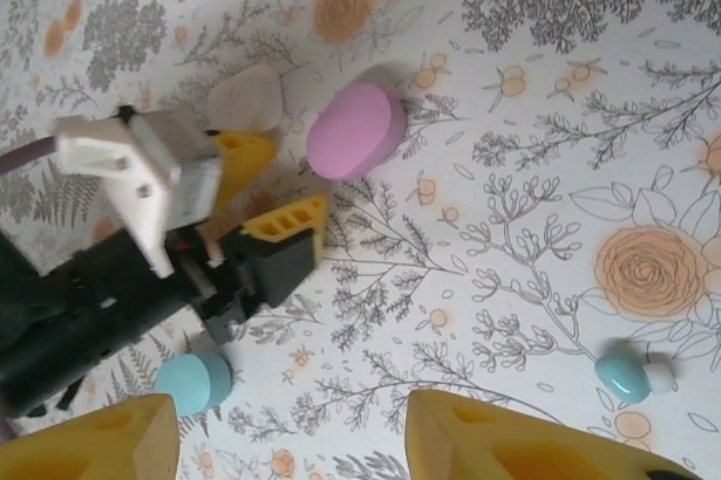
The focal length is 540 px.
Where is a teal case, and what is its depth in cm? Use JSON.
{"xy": [192, 380], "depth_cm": 36.2}
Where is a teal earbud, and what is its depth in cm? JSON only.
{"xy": [621, 375], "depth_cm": 22.0}
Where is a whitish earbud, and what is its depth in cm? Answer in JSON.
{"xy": [664, 375], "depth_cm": 21.6}
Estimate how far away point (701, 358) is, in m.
0.212
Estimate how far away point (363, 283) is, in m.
0.311
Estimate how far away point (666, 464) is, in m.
0.064
